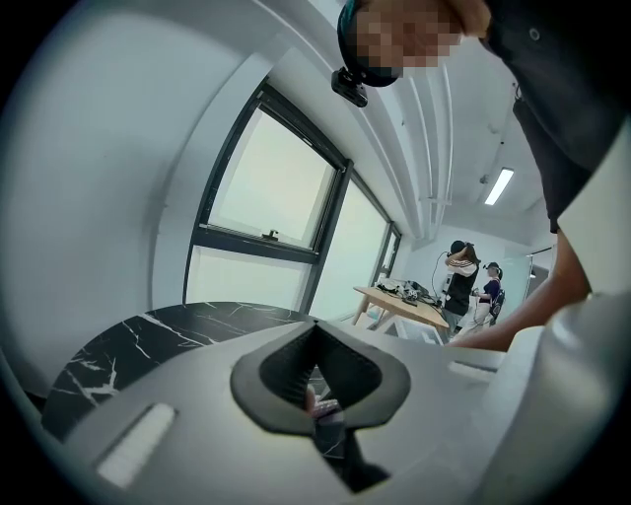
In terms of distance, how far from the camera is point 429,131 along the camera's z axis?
2.459 feet

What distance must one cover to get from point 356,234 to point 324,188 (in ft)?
2.44

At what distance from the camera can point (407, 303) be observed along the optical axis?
111.6cm

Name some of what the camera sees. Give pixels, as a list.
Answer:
- strip light [499, 185]

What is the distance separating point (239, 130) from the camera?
55.0cm

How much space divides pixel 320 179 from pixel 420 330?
3.837 ft

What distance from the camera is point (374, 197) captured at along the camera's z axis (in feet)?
5.59

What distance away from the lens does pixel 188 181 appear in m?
0.30

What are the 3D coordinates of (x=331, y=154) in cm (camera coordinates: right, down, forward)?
(13.1, -72.2, 100.3)

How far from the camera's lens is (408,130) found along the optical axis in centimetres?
78.1

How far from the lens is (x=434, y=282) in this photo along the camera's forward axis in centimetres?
294.6

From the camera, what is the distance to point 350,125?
76.1cm

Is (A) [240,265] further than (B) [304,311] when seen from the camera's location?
No

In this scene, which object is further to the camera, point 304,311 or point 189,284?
point 304,311

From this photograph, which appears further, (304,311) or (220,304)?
(304,311)

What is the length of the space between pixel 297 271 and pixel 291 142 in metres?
0.93

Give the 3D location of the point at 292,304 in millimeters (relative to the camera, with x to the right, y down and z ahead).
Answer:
(-188, 466, 1219)

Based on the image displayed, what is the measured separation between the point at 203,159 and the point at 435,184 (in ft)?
6.60
